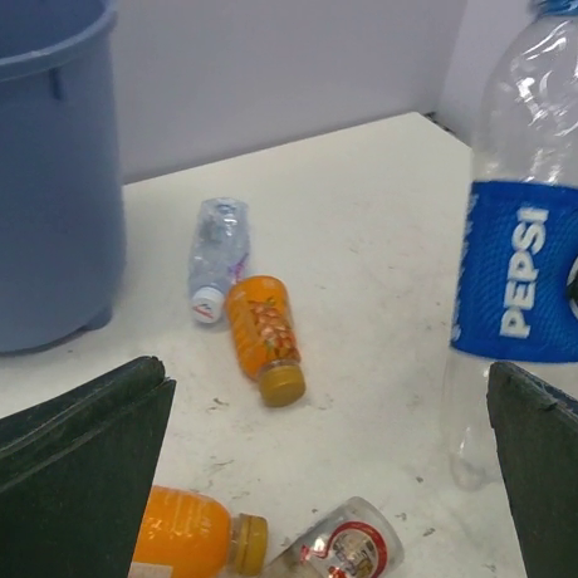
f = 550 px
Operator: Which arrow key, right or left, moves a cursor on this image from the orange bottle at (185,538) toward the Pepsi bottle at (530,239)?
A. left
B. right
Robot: B. right
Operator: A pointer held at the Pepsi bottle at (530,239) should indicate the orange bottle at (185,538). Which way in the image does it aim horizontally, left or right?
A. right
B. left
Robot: B. left
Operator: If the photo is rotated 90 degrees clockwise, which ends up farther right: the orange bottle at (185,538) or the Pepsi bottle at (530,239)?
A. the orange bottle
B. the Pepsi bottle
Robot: B. the Pepsi bottle
